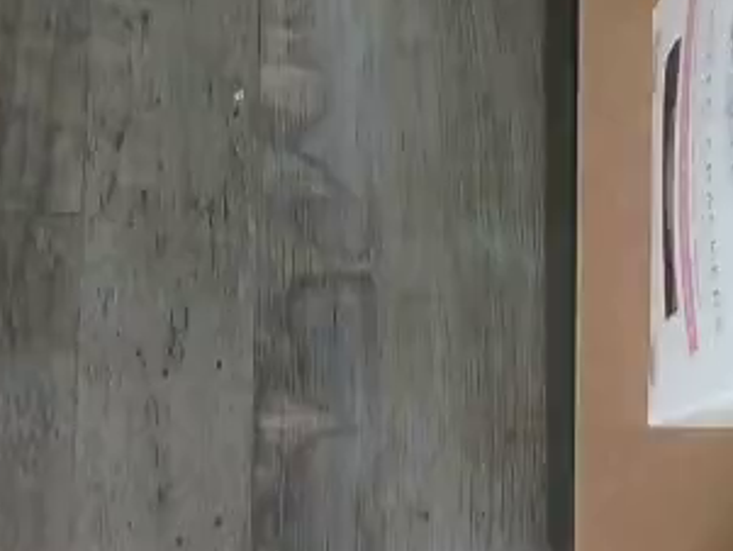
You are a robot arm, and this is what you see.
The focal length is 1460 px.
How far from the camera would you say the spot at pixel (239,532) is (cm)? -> Measured from the camera, the spot at pixel (239,532) is 46.1 cm away.
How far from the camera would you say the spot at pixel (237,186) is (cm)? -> Measured from the camera, the spot at pixel (237,186) is 47.5 cm away.
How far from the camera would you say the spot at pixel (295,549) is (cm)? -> Measured from the camera, the spot at pixel (295,549) is 46.0 cm away.
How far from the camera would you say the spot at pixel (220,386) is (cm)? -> Measured from the camera, the spot at pixel (220,386) is 46.8 cm away.
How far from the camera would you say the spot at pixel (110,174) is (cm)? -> Measured from the camera, the spot at pixel (110,174) is 47.8 cm away.
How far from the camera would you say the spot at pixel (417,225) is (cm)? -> Measured from the camera, the spot at pixel (417,225) is 47.1 cm away.
